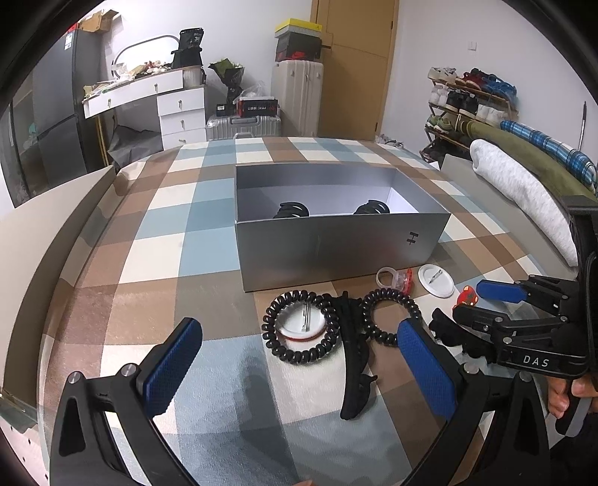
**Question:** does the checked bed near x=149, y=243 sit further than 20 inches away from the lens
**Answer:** No

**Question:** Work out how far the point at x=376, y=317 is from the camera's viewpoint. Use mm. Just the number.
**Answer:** 165

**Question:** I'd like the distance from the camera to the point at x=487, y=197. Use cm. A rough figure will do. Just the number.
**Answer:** 35

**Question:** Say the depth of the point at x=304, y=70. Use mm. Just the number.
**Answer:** 1186

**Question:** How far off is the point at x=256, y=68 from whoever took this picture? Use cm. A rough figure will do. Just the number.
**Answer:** 141

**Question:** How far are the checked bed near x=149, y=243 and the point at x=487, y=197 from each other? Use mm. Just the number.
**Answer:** 584

